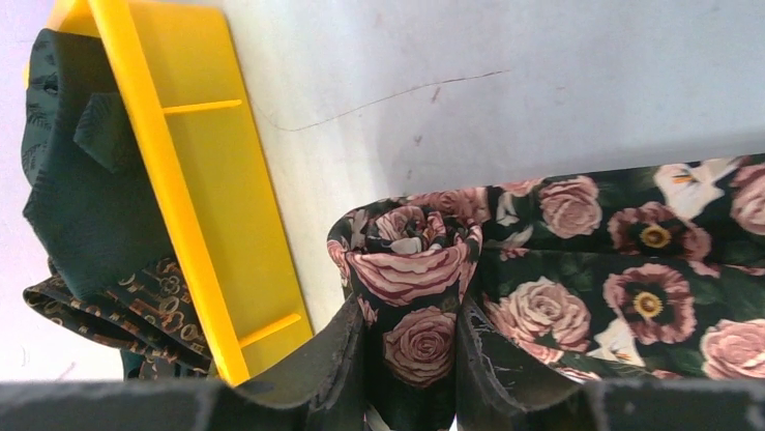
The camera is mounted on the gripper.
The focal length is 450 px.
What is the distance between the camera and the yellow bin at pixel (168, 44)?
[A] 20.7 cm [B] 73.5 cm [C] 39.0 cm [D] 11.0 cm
[A]

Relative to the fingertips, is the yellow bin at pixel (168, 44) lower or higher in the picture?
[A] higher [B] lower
[A]

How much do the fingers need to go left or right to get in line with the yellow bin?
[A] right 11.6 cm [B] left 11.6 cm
[B]

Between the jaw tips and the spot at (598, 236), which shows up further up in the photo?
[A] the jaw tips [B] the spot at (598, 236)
[B]

